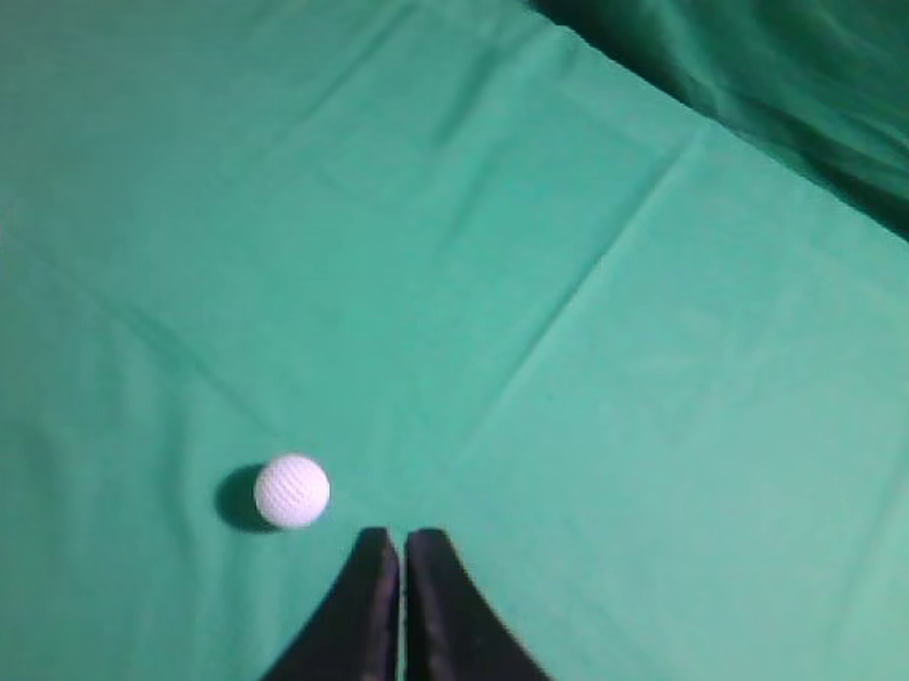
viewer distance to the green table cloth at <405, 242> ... 52 centimeters
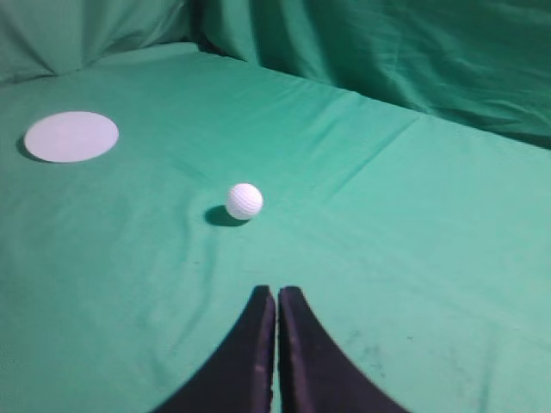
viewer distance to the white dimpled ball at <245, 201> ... 45 centimeters
